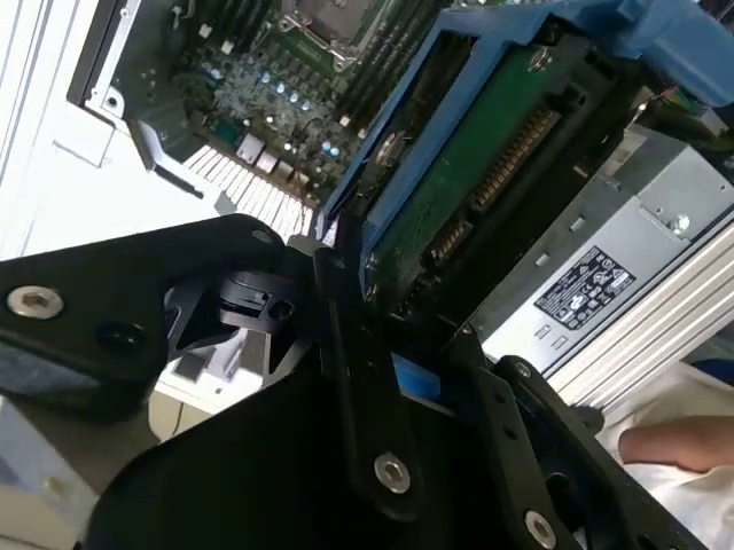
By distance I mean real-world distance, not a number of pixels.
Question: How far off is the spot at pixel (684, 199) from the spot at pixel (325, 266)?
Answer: 31.6 cm.

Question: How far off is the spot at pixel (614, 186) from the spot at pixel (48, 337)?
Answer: 36.7 cm.

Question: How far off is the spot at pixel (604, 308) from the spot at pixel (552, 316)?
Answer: 4.3 cm.

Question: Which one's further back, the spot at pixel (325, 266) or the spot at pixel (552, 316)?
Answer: The spot at pixel (552, 316).

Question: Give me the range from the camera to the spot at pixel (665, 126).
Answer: 39.2 cm.

